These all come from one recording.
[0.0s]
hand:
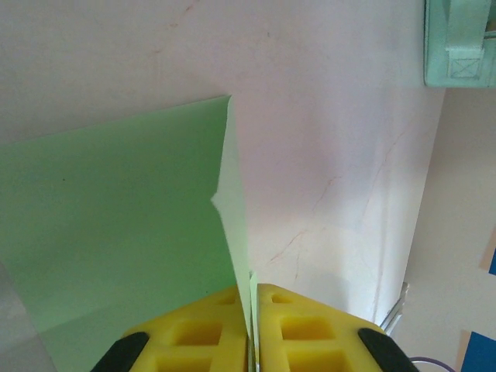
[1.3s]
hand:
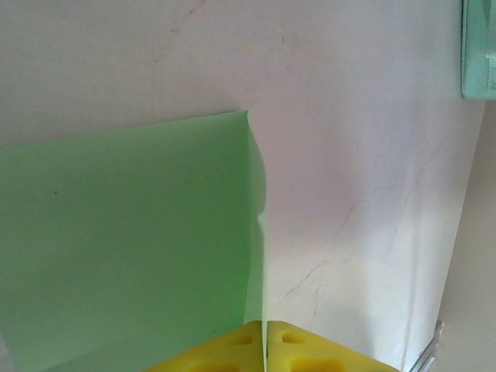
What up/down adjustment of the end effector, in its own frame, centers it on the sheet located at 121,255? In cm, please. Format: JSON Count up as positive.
{"up_cm": 1.0}
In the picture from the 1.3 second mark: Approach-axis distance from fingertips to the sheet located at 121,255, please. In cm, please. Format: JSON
{"result_cm": 2.6}
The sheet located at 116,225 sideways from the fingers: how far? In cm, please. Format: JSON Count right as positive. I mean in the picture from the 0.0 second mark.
{"right_cm": -4.8}
